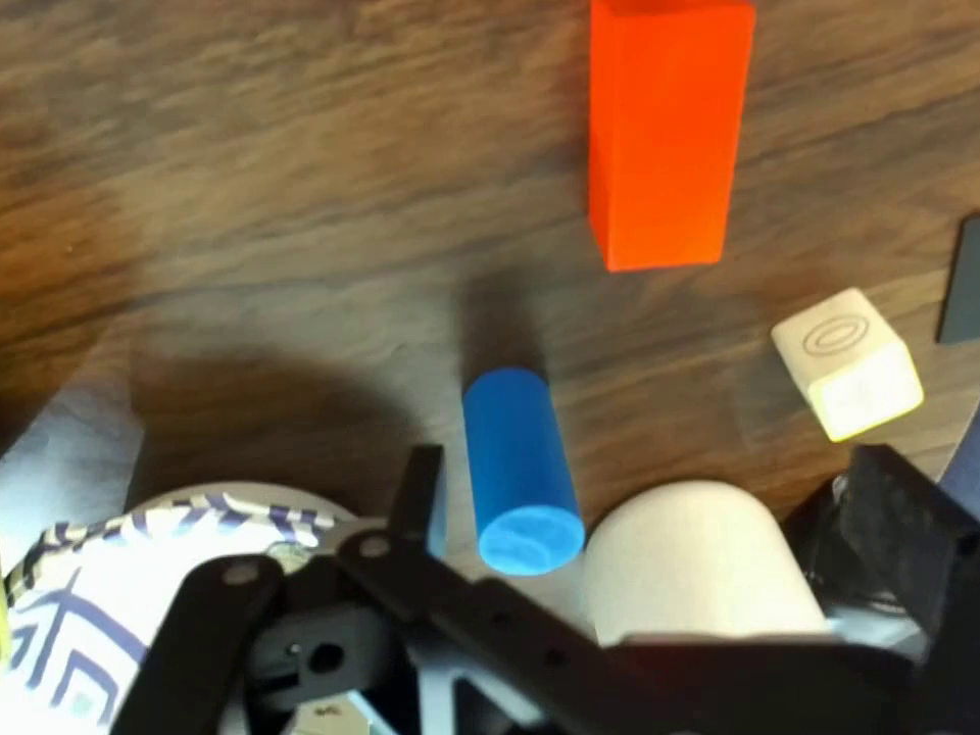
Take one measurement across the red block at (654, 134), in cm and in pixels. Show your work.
Real size ≈ 3.5 cm
Edges: (589, 134), (738, 136)
Size in pixels = √((738 − 589)² + (136 − 134)²) = 149 px
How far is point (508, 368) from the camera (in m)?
0.239
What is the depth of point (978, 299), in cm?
24.1
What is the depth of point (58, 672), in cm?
26.4
